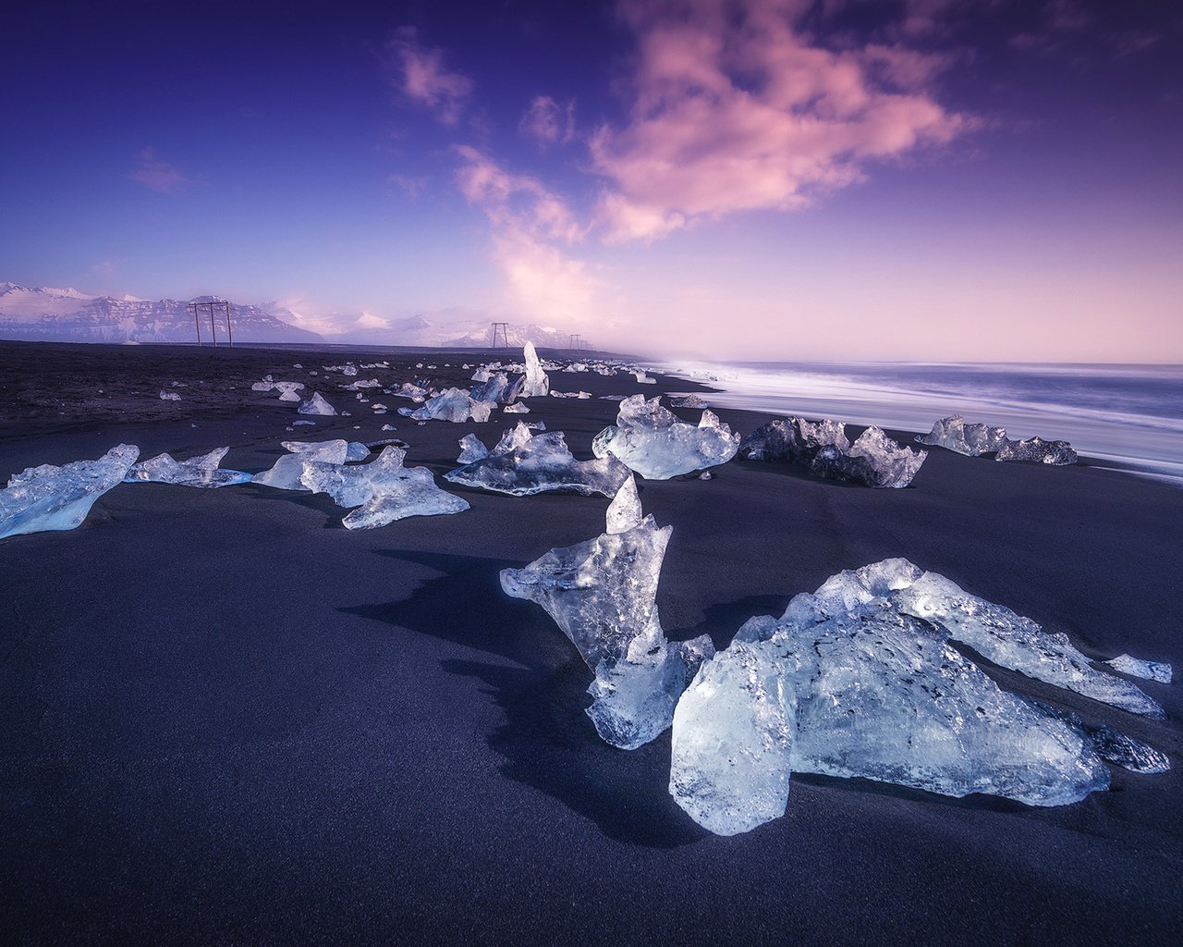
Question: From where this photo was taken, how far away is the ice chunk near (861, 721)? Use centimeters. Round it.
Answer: 95 cm

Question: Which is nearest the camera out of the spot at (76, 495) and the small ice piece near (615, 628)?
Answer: the small ice piece near (615, 628)

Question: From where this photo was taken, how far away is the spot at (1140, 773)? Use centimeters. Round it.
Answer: 96 cm

